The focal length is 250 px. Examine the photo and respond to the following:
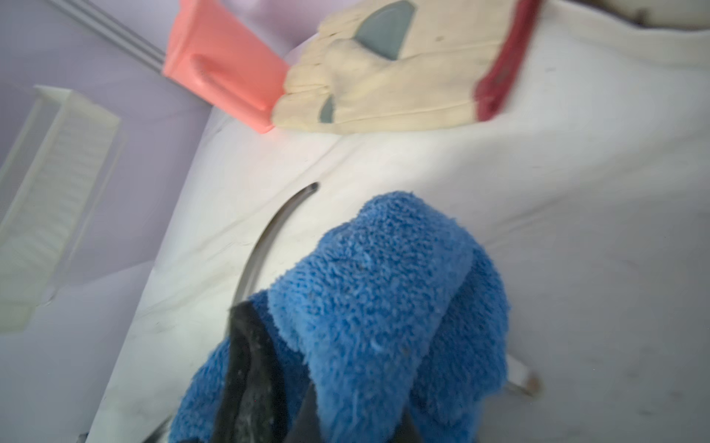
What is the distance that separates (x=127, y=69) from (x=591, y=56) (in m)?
0.72

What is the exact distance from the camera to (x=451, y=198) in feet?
0.46

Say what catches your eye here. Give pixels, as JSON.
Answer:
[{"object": "bunched blue rag", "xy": [384, 306]}]

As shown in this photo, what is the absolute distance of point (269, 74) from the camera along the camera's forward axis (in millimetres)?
289

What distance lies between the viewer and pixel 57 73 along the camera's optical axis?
43.8 cm

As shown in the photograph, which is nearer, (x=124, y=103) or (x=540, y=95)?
(x=540, y=95)

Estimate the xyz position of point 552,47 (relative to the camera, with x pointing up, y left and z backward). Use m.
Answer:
(0.082, -0.106, -0.129)

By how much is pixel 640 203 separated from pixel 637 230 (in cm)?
1.0

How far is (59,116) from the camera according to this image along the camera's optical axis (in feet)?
1.12

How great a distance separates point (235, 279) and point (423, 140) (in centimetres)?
23.7

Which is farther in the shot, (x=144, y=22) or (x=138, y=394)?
(x=144, y=22)

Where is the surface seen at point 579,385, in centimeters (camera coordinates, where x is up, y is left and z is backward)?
(-5.7, -8.3, -9.0)

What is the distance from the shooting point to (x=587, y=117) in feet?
0.36

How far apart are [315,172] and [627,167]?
0.658 ft

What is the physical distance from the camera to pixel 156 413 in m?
0.30

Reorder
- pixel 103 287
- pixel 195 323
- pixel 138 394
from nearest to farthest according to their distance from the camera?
pixel 195 323 → pixel 138 394 → pixel 103 287

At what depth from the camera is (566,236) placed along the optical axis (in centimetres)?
10.4

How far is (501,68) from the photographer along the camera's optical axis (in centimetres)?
13.2
